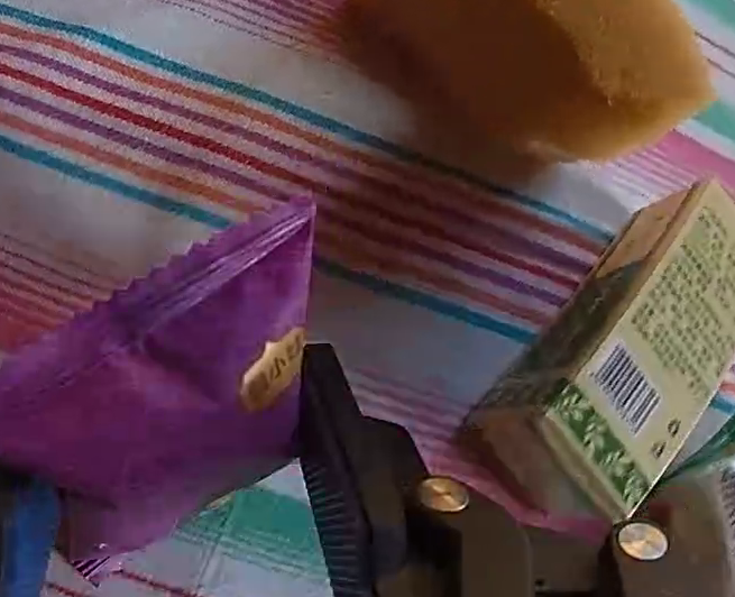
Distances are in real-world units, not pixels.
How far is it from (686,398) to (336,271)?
77mm

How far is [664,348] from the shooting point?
4.97 inches

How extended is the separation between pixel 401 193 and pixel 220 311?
0.071 meters

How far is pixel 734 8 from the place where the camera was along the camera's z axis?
0.646 ft

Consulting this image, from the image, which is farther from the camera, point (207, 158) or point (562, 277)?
point (562, 277)

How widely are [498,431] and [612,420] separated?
2.3cm

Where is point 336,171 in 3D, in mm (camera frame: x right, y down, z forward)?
(-7, -27, 146)

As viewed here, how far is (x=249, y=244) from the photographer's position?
0.295 feet

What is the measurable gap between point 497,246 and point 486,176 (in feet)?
0.053

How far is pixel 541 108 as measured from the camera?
0.423ft

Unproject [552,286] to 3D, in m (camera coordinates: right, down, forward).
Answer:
(0.043, -0.002, 0.157)

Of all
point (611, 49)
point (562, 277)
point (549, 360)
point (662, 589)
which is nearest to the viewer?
point (662, 589)

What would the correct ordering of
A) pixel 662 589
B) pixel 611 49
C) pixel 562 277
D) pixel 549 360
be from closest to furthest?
pixel 662 589
pixel 611 49
pixel 549 360
pixel 562 277

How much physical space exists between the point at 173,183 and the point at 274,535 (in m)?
0.074

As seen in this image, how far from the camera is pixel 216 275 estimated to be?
0.285 feet

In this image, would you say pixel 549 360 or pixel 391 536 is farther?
pixel 549 360

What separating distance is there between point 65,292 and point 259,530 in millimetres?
60

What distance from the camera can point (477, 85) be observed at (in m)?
0.141

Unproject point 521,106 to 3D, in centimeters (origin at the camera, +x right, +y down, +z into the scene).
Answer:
(3.2, -3.7, 13.3)

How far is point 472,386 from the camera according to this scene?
0.146 metres

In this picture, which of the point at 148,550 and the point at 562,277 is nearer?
the point at 148,550

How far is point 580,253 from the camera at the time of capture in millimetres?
160

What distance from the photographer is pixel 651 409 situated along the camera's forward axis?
0.123 meters
